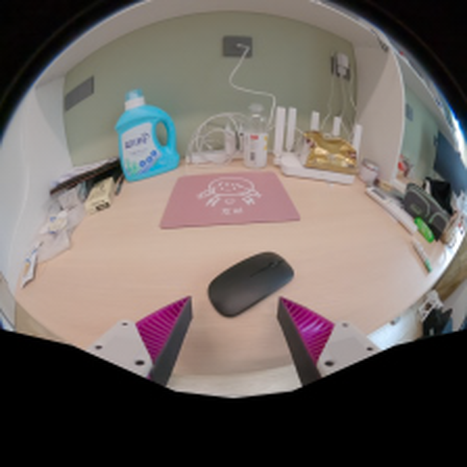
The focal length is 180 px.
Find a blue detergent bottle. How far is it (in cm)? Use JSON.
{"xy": [144, 138], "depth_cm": 40.3}
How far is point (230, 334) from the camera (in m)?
0.180
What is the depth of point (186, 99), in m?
0.439
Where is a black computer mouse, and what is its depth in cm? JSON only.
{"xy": [251, 282], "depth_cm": 20.7}
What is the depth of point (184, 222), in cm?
32.2
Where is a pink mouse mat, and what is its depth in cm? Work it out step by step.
Pixel: (230, 199)
Edge pixels: (168, 202), (287, 195)
Size in pixels = √((287 − 168)² + (202 − 195)²) = 119 px
Real size ≈ 25.8 cm
Depth = focal length × real size / size in pixels = 180 × 25.8 / 119 = 39.0 cm
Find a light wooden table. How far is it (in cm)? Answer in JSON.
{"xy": [126, 261], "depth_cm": 25.5}
